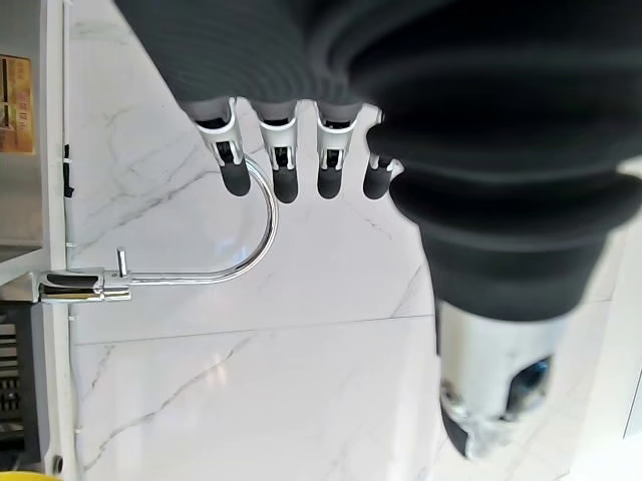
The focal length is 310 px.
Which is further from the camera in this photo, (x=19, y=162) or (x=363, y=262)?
(x=363, y=262)

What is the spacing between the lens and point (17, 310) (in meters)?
0.353

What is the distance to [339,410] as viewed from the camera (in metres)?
0.785

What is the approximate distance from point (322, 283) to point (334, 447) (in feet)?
1.452

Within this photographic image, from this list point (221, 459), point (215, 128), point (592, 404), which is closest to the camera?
point (215, 128)

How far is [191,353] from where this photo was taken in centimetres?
60.2

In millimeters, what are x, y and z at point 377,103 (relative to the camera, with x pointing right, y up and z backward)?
(10, 31, -62)

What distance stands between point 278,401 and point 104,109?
0.645 m

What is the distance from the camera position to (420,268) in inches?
32.77

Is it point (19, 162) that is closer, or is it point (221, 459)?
point (19, 162)

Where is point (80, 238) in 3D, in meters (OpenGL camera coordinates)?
(-0.392, 0.029, -0.498)

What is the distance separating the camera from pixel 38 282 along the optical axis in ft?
1.232

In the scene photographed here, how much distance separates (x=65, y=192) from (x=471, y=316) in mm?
604

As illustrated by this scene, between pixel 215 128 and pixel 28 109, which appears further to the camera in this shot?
pixel 28 109

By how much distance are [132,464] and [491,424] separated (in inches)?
29.24

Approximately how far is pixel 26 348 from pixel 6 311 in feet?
0.160

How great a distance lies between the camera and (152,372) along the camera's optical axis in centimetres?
57.6

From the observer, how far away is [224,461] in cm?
66.6

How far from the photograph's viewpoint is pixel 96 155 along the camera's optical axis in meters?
0.490

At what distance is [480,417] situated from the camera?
0.072 meters

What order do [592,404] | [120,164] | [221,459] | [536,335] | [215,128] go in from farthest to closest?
[592,404]
[221,459]
[120,164]
[215,128]
[536,335]

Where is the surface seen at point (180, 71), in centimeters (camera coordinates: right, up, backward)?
(-3.1, 4.0, -6.7)

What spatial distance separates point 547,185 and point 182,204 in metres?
0.591
